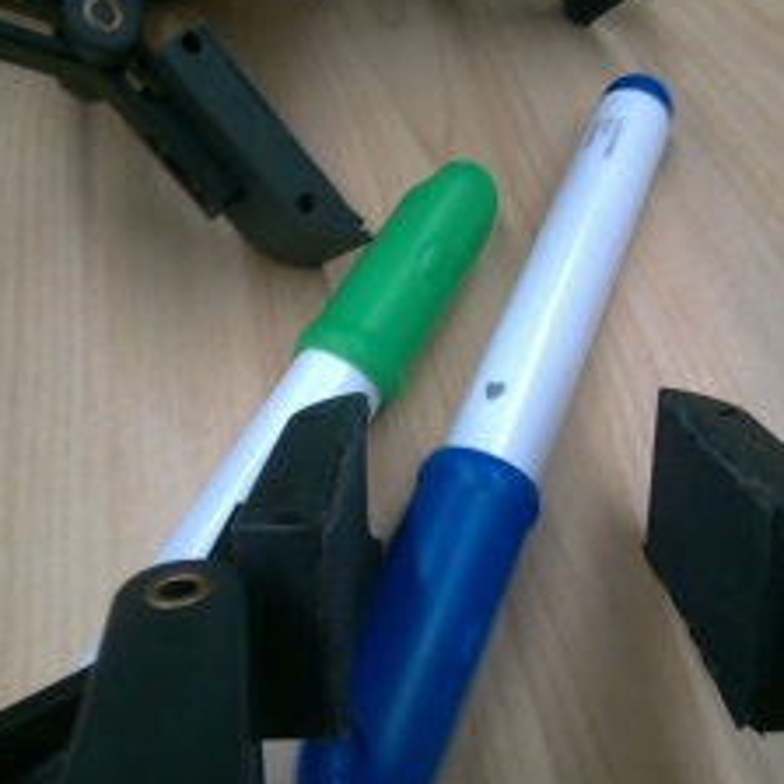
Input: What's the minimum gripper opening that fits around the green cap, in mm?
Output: 15
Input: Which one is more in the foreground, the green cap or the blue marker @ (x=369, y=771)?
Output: blue marker
